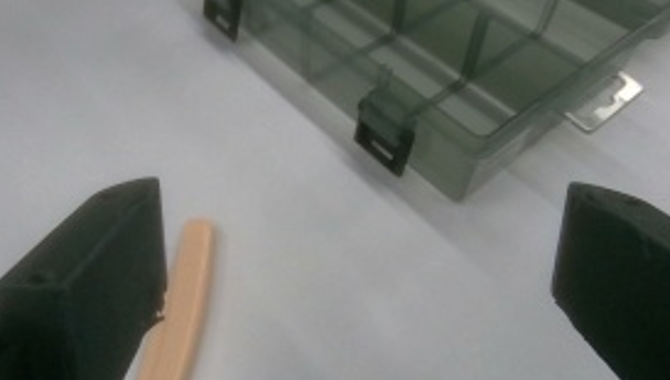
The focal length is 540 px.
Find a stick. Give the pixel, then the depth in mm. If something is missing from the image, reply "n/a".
(175, 329), 179 millimetres
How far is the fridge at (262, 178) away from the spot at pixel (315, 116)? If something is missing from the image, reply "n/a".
n/a
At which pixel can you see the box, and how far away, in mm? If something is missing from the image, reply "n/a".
(455, 13), 249 millimetres
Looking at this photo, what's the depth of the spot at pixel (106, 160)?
228 millimetres.
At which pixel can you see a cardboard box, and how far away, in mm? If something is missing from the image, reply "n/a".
n/a
